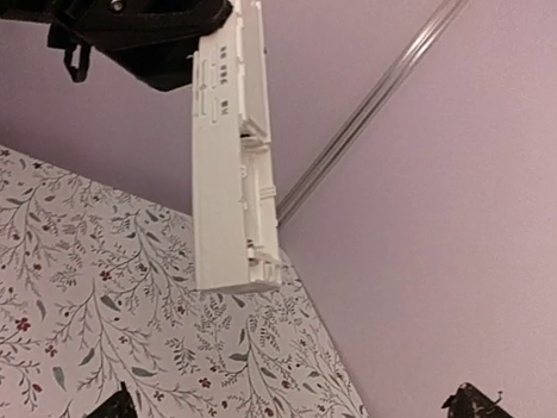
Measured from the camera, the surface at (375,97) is eighty-seven centimetres away.
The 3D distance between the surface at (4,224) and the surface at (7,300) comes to thirteen centimetres.
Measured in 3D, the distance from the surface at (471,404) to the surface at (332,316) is seventy-five centimetres.
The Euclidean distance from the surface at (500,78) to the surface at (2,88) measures ninety-one centimetres.
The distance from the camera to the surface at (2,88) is fifty-seven centimetres.
